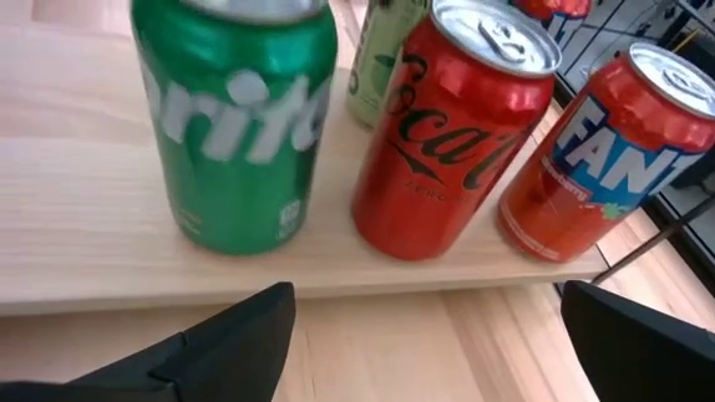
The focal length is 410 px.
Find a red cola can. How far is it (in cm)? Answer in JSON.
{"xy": [450, 137], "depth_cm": 15.7}
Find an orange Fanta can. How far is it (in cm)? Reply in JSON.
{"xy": [598, 162], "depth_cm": 19.8}
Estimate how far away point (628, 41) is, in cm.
321.3
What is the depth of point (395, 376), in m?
0.23
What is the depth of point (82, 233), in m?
0.18
